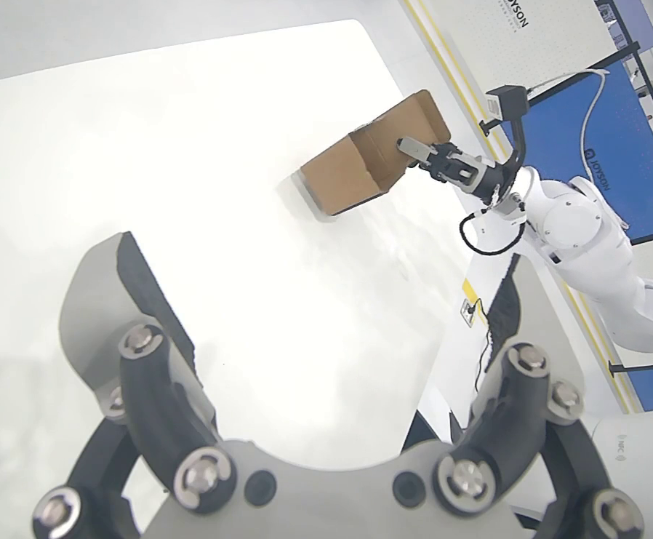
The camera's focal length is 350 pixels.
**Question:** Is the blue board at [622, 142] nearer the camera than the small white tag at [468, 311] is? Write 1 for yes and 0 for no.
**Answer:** 0

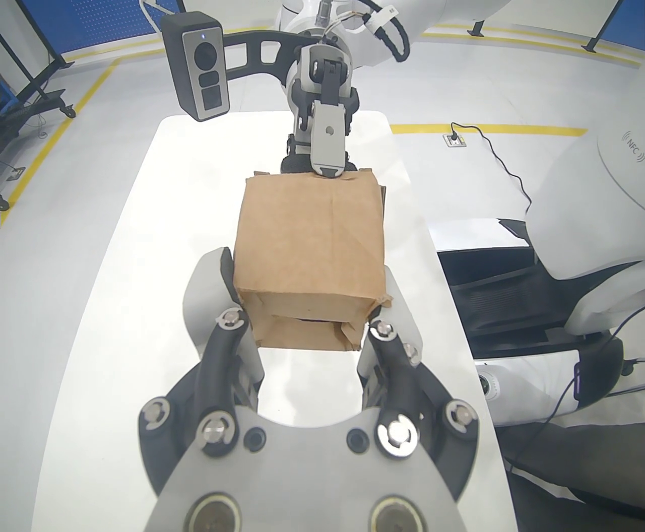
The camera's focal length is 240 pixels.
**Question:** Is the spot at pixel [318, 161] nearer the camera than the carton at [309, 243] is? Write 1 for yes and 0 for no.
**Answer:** 0

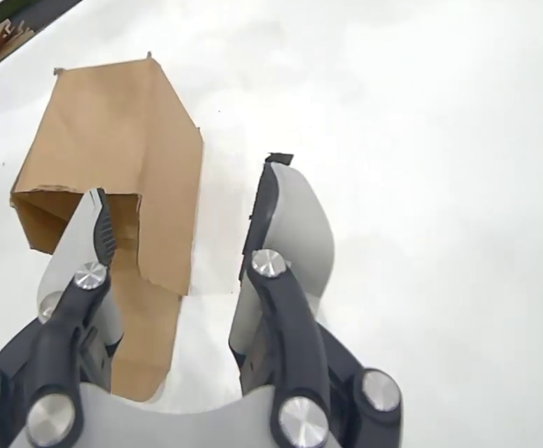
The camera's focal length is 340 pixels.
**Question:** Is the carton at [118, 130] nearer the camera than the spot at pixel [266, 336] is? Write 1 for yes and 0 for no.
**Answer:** 0

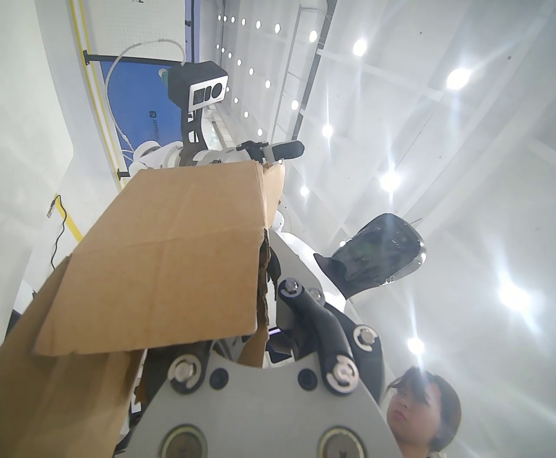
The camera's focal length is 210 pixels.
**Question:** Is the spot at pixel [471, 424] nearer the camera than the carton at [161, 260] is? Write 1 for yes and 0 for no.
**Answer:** 0

